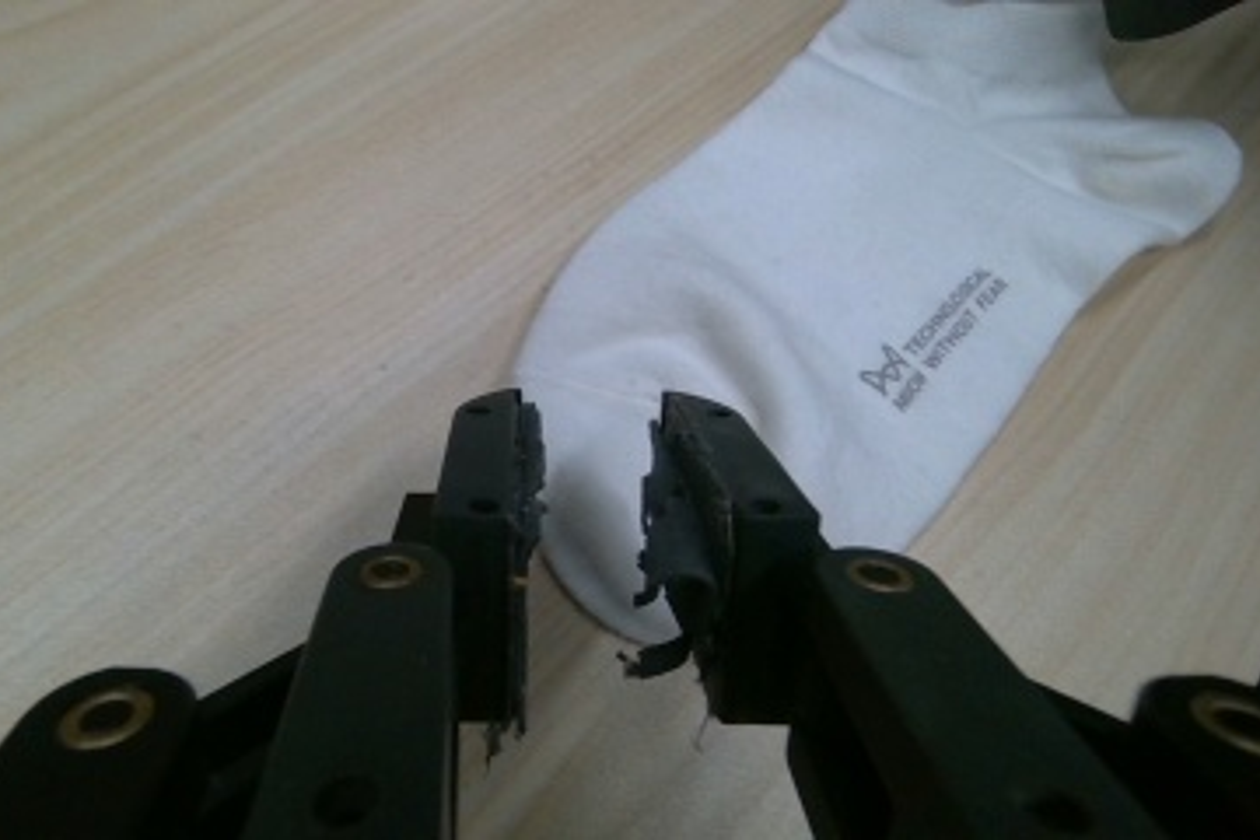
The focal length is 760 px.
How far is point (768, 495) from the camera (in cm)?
7.2
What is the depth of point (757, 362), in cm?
13.2
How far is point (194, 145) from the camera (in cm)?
15.0
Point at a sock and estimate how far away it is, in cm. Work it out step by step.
Position in the image: (845, 274)
Endpoints: (694, 159), (981, 446)
Apparent size = √((981 - 694)² + (446 - 159)²) = 406 px
Real size ≈ 8.0 cm
Depth = focal length × real size / apparent size = 760 × 8.0 / 406 = 15.0 cm
